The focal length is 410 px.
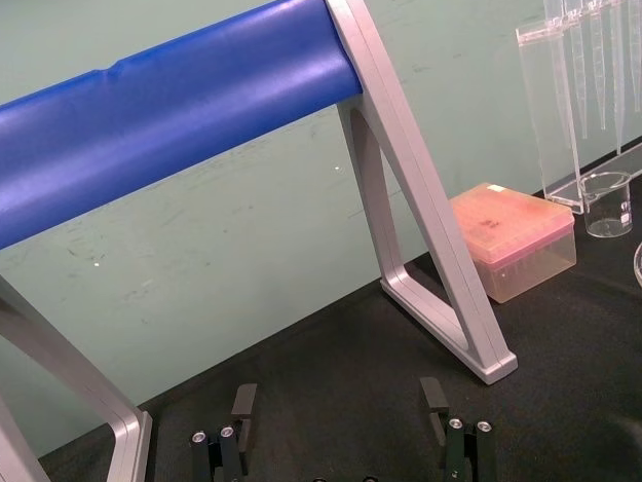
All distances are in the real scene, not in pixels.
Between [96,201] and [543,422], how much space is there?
10.77 inches

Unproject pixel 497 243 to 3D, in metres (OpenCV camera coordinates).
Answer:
(0.123, 0.001, 0.281)

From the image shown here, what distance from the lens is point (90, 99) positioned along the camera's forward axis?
21.2 centimetres

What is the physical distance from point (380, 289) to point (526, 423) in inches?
7.23

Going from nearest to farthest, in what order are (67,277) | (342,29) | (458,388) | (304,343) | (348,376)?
(342,29), (458,388), (348,376), (304,343), (67,277)

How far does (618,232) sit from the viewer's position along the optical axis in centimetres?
30.9

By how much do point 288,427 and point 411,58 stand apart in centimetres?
53.8

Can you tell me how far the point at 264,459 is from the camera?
28.1 centimetres

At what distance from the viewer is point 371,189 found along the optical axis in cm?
31.1

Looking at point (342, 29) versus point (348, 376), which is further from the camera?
point (348, 376)

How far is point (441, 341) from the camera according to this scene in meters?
0.299

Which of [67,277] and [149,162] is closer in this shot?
[149,162]

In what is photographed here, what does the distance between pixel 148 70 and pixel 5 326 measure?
0.205 metres

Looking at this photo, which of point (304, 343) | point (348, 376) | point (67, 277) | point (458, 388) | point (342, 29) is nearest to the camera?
point (342, 29)

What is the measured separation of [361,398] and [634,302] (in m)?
0.190

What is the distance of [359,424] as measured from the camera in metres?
0.273

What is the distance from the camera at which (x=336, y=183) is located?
64.1 centimetres

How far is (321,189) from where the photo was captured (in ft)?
2.097

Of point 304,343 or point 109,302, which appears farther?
point 109,302

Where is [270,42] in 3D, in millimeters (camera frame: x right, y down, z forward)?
(-27, -106, 218)

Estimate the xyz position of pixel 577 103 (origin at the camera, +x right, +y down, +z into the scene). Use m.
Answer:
(0.186, -0.100, 0.291)

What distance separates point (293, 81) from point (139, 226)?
44.8cm

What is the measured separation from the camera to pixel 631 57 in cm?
29.7
